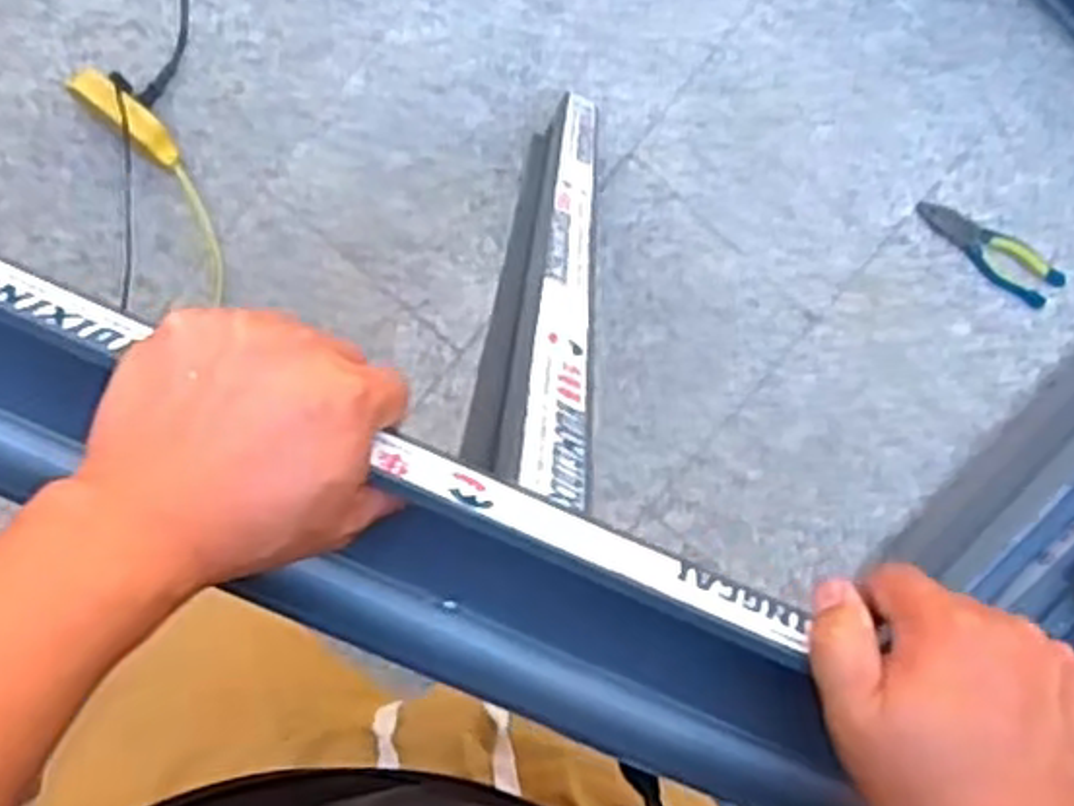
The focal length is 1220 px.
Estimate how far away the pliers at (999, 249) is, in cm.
142.7
